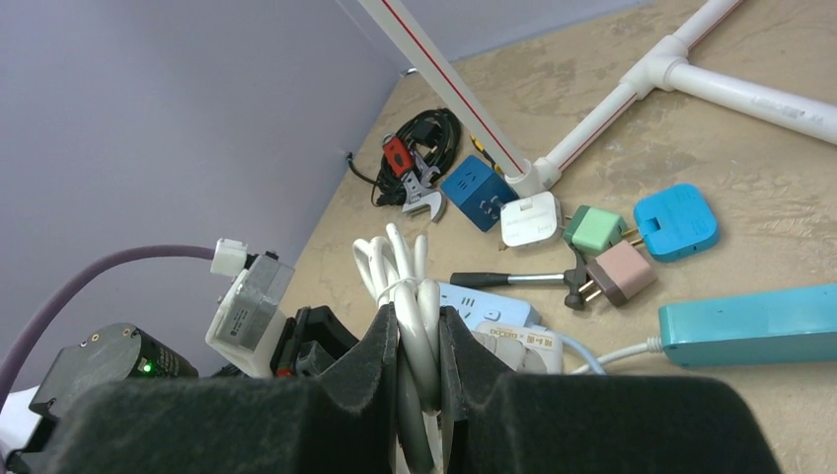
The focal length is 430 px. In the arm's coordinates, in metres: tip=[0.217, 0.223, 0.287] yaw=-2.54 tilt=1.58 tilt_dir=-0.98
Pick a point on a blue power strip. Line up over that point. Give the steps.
Blue power strip: pixel (774, 326)
Spot straight below the gripper: below the image
Offset right in the image ≈ 0.108 m
Offset up in the image ≈ 0.060 m
Image right, in the arm's axes = (cos(yaw), sin(yaw)) = (cos(-2.54), sin(-2.54)) = (-0.824, -0.566)
Image up, in the arm's axes = (-sin(yaw), cos(yaw)) = (0.566, -0.824)
Move = offset right * image right + offset up * image up = 0.108 * (-0.824, -0.566) + 0.060 * (0.566, -0.824) = (-0.055, -0.111) m
Target = tip + move = (0.217, 0.223) + (-0.055, -0.111) = (0.162, 0.112) m
Distance to move = sqrt((-0.055)^2 + (-0.111)^2) = 0.124 m
Lined up before the move (within 0.02 m)? 0.124 >= 0.02, so no
